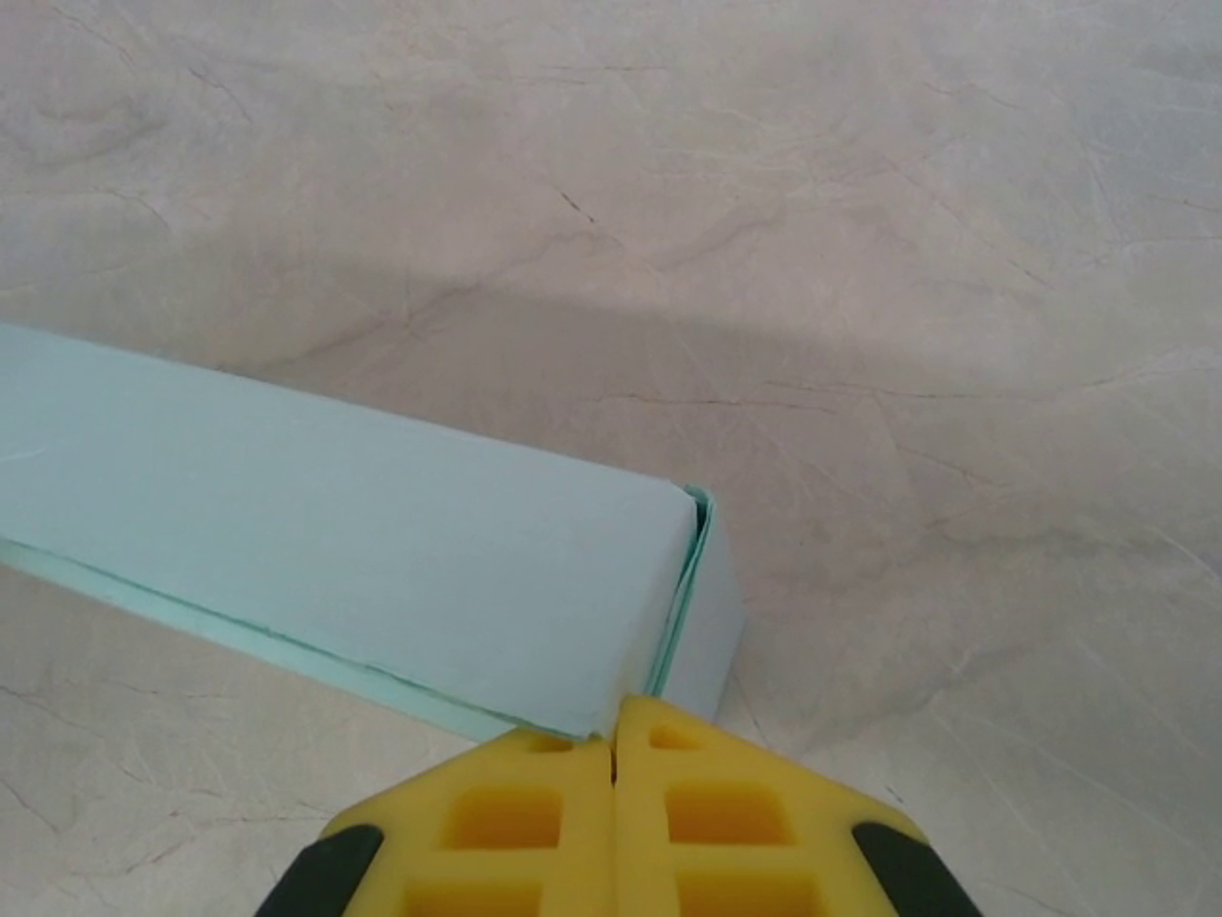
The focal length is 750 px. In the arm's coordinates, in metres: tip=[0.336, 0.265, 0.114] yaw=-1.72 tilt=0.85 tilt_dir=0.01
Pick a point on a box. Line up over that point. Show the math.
Box: pixel (478, 583)
Spot straight below the gripper: (690, 750)
Offset right in the image ≈ -0.017 m
Offset up in the image ≈ 0.020 m
Image right, in the arm's axes = (cos(yaw), sin(yaw)) = (cos(-1.72), sin(-1.72)) = (-0.149, -0.989)
Image up, in the arm's axes = (-sin(yaw), cos(yaw)) = (0.989, -0.149)
Move = offset right × image right + offset up × image up = -0.017 × (-0.149, -0.989) + 0.020 × (0.989, -0.149) = (0.022, 0.014) m
Target = tip + move = (0.336, 0.265) + (0.022, 0.014) = (0.358, 0.279) m
Distance to move = √(0.022² + 0.014²) = 0.026 m
Lined up already (within 0.02 m)? 0.026 ≥ 0.02, so no
